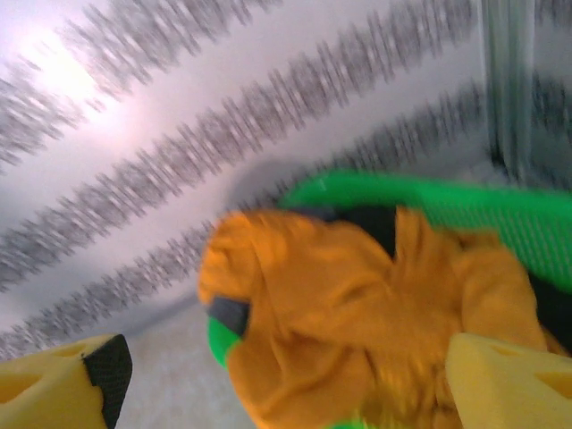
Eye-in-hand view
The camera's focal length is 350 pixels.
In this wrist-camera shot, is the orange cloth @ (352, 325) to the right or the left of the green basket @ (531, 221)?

Left.

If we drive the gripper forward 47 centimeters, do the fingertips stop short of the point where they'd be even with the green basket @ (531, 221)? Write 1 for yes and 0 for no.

0

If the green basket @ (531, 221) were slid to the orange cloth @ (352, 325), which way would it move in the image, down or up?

Down.

